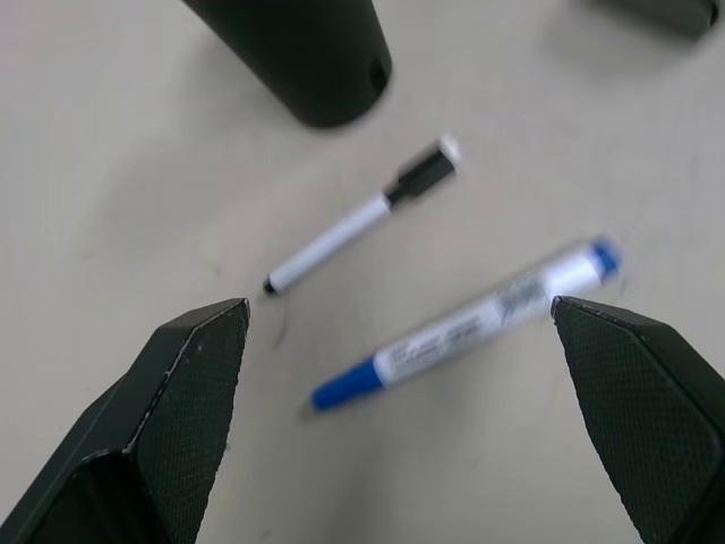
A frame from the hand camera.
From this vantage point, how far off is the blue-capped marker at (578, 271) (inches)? 6.4 inches.
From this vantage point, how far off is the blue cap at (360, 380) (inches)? 7.0 inches.
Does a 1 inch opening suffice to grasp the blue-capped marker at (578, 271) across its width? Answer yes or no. Yes.
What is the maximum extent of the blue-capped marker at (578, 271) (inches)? 5.1 inches.
